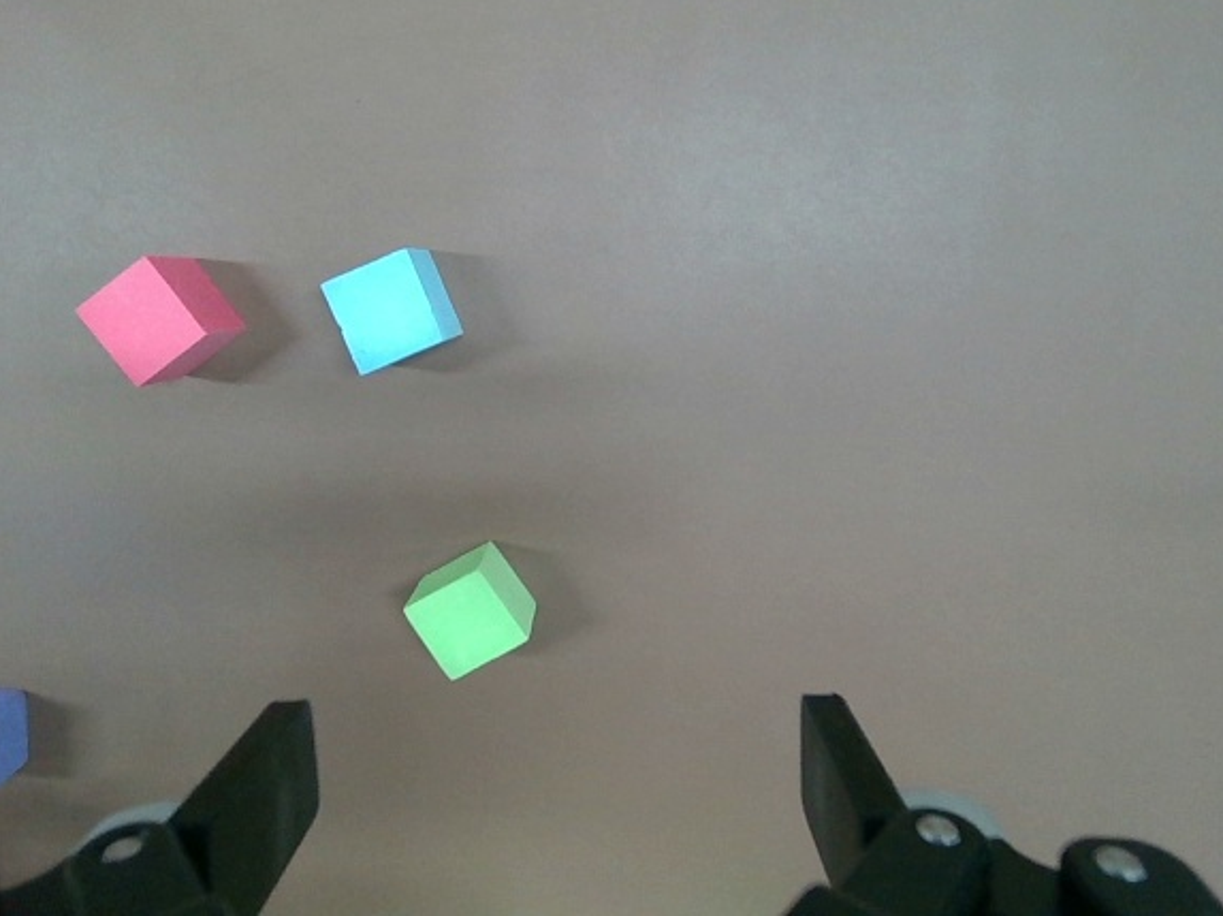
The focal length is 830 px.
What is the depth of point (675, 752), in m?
0.612
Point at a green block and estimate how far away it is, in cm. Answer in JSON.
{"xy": [470, 607], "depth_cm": 53.2}
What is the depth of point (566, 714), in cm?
60.9
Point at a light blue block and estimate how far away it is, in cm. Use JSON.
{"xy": [393, 312], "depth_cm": 50.2}
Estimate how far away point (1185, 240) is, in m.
0.544
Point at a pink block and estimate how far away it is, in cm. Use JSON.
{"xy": [163, 317], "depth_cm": 50.4}
